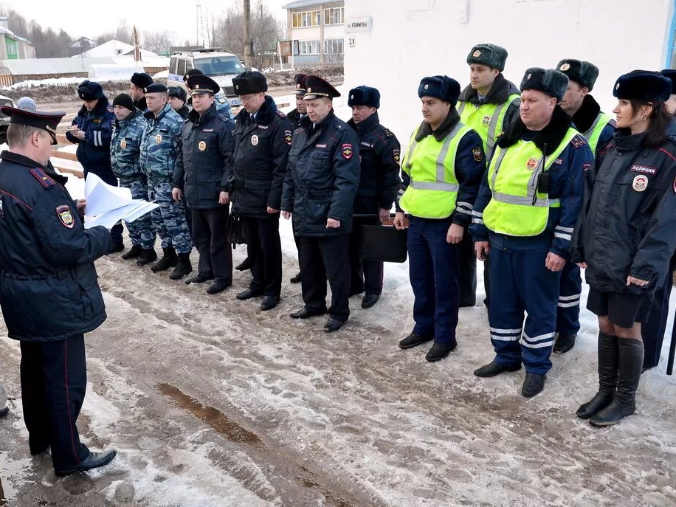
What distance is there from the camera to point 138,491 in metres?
3.24

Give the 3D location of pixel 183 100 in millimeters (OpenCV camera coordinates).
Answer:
(-1720, -1699, 6825)

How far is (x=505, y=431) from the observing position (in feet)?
12.4

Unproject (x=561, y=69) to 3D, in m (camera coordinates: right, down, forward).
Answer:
(1.51, -1.25, 4.34)

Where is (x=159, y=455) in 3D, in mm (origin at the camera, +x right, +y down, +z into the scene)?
(-1042, 1177, 3563)

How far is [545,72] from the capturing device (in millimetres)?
3778

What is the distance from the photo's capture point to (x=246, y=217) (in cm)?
594

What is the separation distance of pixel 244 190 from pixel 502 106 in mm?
2394

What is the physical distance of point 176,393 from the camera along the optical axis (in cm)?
428

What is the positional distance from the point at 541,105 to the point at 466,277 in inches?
77.8

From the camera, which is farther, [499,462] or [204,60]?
[204,60]

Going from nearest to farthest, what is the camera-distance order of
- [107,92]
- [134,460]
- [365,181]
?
[134,460] < [365,181] < [107,92]

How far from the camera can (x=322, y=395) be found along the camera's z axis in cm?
420

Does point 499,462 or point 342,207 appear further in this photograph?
point 342,207

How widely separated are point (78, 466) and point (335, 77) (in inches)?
1497

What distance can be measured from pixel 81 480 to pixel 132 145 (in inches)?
170

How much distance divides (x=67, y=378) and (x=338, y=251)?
2591 mm

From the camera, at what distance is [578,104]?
14.6 feet

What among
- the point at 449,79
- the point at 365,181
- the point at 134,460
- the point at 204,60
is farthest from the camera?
the point at 204,60

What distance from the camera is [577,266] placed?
15.4ft

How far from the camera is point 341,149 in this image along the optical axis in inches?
198

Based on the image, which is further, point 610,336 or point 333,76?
point 333,76

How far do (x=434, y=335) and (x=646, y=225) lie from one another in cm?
190
